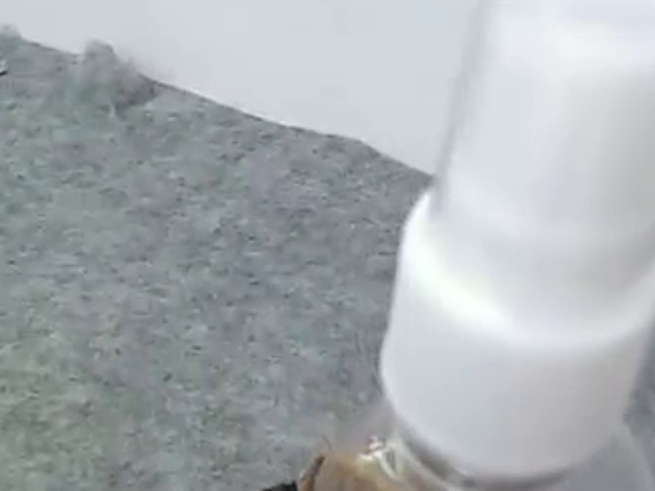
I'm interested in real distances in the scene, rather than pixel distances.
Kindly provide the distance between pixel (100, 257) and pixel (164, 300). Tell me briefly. Roughly 1.2 inches in a straight line.
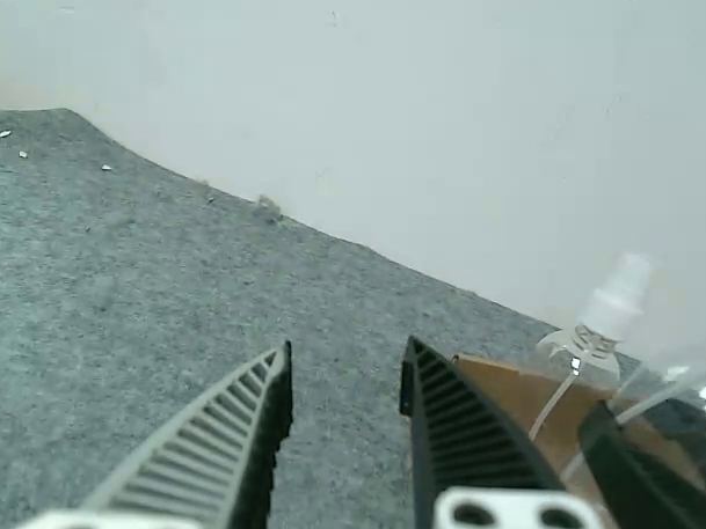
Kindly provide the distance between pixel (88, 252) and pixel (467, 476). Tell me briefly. Roughly 13.8 inches in a straight line.
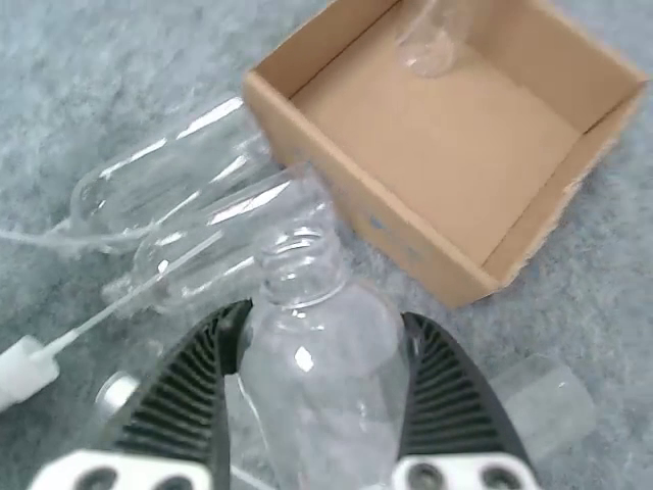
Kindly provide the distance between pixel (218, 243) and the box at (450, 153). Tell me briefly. Roughly 5.9 inches in a straight line.
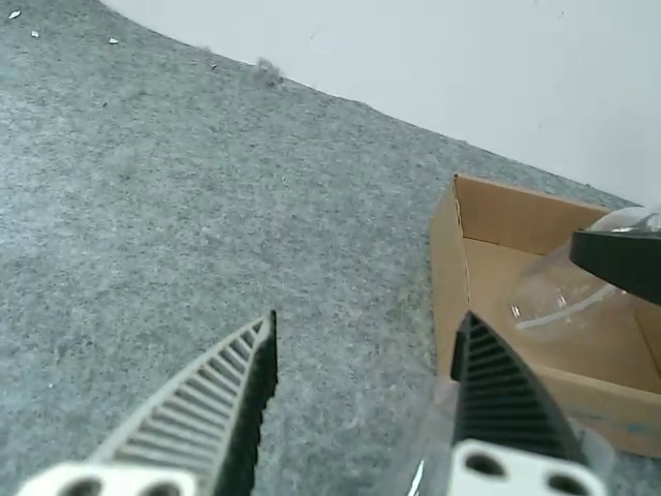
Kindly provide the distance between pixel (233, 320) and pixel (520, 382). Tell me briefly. Roughly 7.3 inches in a straight line.
